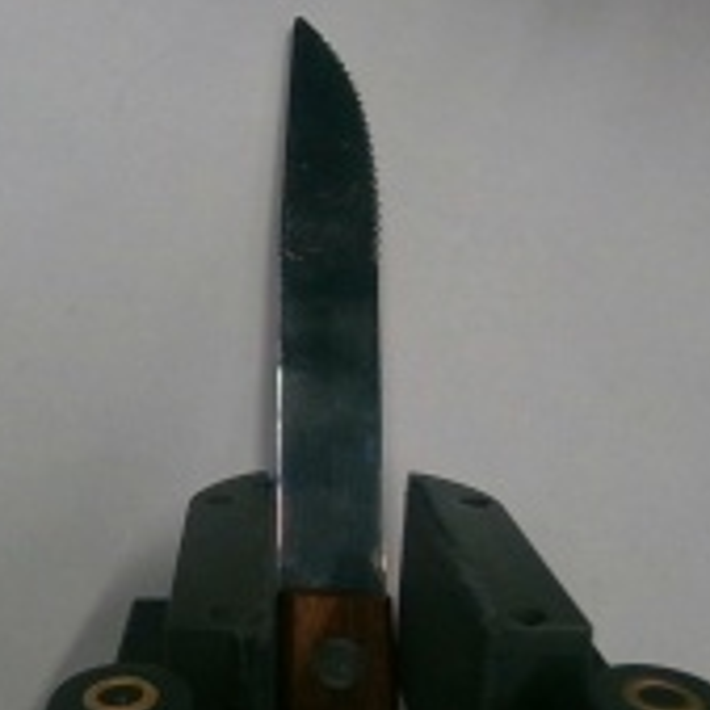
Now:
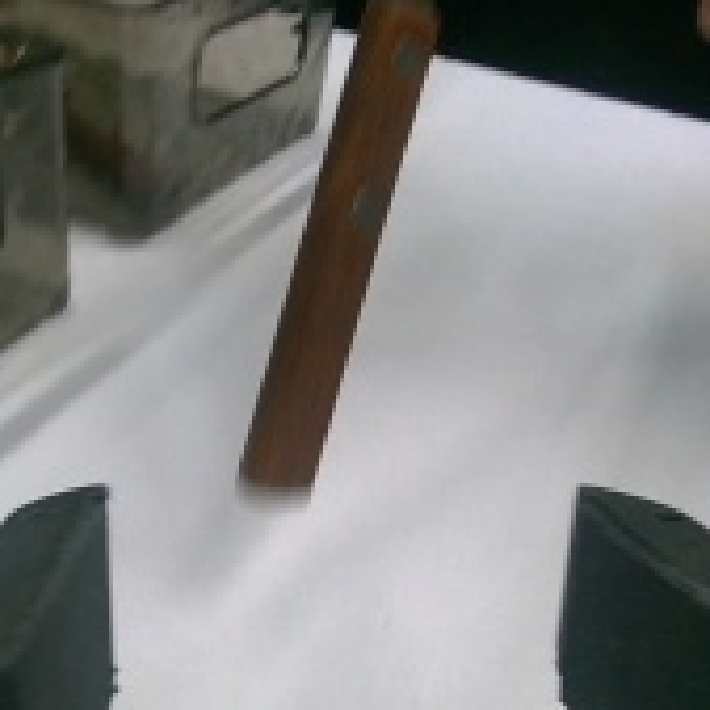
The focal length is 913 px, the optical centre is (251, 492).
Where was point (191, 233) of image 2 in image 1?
out of view
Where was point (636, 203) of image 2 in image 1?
out of view
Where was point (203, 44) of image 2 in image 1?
out of view
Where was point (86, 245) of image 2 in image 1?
out of view
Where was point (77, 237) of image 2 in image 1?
out of view
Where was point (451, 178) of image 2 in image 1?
out of view
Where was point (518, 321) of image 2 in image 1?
out of view
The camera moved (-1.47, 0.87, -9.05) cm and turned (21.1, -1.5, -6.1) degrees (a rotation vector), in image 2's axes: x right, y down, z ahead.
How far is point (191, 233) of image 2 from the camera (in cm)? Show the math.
In image 1: out of view, so can't triangulate
Estimated depth ≈ 32.8 cm
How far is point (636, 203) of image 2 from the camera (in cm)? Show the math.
In image 1: out of view, so can't triangulate
Estimated depth ≈ 38.7 cm
